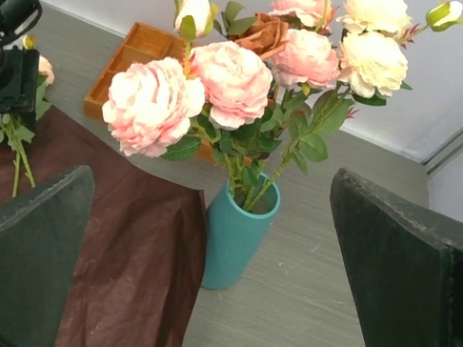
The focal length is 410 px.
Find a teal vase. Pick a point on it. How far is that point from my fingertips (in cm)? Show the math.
Where the fingertips would meet: at (207, 176), depth ≈ 14.9 cm
Teal vase: at (236, 226), depth ≈ 50.0 cm
Ahead = object depth − fingertip depth = 50.0 − 14.9 = 35.1 cm
Right of the fingertips ≈ 2.8 cm
Down from the fingertips ≈ 10.3 cm
Distance = √(ahead² + right² + down²) = √(35.1² + 2.8² + 10.3²) = 36.7 cm
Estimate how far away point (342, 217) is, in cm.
13.4
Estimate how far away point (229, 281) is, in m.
0.610
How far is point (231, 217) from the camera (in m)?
0.497
